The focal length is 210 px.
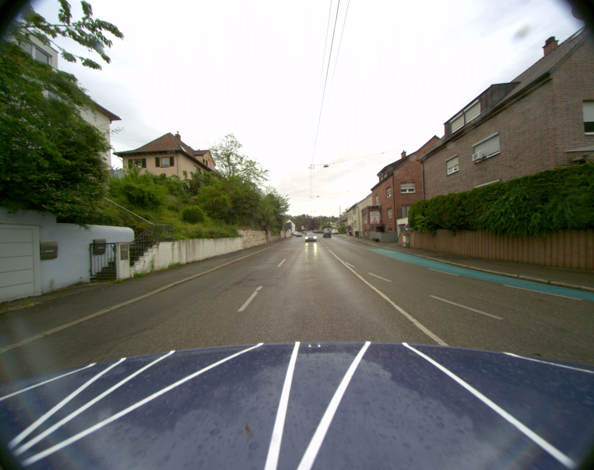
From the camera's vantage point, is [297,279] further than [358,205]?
No

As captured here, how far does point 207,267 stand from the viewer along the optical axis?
11.6 metres

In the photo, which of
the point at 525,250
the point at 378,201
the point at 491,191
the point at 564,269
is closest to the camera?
the point at 564,269

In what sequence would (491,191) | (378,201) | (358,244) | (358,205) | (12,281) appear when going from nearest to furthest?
1. (12,281)
2. (491,191)
3. (358,244)
4. (378,201)
5. (358,205)

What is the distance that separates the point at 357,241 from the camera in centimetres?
3000

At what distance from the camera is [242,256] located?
16.4 meters

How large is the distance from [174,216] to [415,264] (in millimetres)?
16571

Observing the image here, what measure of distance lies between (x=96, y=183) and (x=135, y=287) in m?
3.91

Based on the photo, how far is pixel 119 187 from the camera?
11.3 meters

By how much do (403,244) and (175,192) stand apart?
22242 millimetres

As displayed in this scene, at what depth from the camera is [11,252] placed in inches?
229

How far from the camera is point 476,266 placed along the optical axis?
33.5ft

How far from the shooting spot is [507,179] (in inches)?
476

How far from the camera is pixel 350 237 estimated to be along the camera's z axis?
39.8m

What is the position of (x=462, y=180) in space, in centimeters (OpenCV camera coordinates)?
(1219, -423, 1546)

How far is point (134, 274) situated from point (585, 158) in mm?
19921

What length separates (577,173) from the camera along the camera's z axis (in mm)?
7749

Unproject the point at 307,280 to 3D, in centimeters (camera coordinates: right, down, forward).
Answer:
(35, 156, 755)

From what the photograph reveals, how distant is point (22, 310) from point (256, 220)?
26.6 meters

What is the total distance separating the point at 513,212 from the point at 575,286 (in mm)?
3932

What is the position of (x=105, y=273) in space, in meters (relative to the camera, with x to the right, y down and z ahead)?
(-7.69, 1.46, 8.34)

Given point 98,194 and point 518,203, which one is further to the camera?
point 518,203

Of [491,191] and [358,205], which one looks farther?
[358,205]
